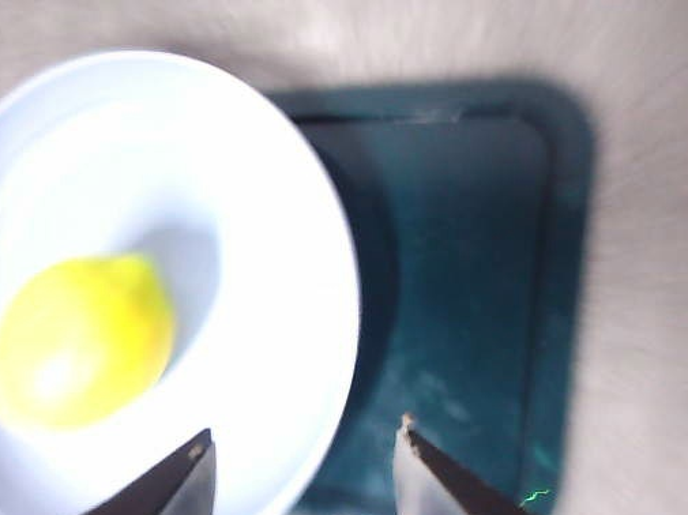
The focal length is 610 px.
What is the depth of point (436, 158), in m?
0.21
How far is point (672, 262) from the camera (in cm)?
19.3
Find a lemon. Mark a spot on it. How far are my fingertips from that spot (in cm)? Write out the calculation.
Where the fingertips would meet: at (311, 472), depth ≈ 12.3 cm
Lemon: at (82, 339), depth ≈ 19.8 cm
Ahead = object depth − fingertip depth = 19.8 − 12.3 = 7.5 cm
Right of the fingertips ≈ -7.3 cm
Down from the fingertips ≈ -2.5 cm
Straight-line distance = √(ahead² + right² + down²) = √(7.5² + (-7.3)² + (-2.5)²) = 10.8 cm
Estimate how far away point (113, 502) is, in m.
0.10
